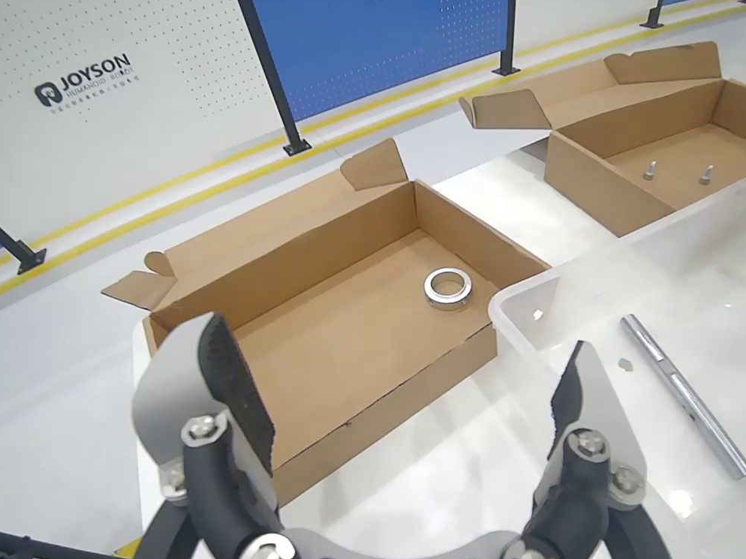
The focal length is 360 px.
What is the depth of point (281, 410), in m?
0.34
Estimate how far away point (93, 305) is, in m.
1.27
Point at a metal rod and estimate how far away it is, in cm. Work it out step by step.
Location: (684, 395)
Edges: (627, 315), (745, 476)
Size in pixels = √((745 − 627)² + (476 − 315)²) = 200 px
Real size ≈ 15.0 cm
Distance = focal length × real size ÷ size in pixels = 360 × 15.0 ÷ 200 = 27.0 cm
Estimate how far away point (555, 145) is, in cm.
43.0
